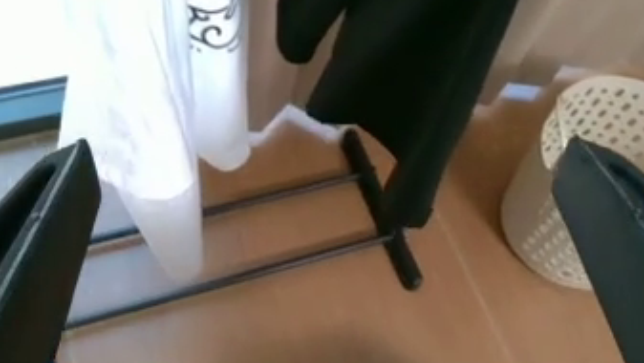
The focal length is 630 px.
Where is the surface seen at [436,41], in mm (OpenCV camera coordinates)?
(95, -119, 533)

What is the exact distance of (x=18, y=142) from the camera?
4.595ft

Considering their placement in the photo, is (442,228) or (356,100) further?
(442,228)

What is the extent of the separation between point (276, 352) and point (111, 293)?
0.36 meters

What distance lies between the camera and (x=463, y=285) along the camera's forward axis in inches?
56.25

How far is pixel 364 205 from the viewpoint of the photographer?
58.97 inches

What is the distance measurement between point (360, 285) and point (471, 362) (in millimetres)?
281

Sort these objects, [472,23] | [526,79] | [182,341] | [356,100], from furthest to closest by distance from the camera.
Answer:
1. [526,79]
2. [182,341]
3. [356,100]
4. [472,23]

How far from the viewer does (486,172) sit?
5.289ft

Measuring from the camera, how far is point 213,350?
4.106 feet

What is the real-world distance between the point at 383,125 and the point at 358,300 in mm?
743

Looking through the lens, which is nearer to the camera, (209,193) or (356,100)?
(356,100)

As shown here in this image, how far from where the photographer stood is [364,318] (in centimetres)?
134.7

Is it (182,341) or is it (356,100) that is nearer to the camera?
(356,100)

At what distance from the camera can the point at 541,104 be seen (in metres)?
1.76

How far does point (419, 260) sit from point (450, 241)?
9.6 cm

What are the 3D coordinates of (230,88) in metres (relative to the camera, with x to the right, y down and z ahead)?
(-0.122, -0.122, 0.808)

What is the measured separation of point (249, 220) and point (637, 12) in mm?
1052

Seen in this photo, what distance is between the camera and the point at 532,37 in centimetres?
142.0

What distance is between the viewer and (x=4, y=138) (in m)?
1.38

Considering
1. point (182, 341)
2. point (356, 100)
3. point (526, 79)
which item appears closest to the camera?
point (356, 100)

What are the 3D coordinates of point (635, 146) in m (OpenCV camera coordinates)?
(0.714, -0.082, 1.468)

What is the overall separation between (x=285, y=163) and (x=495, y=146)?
56.4cm
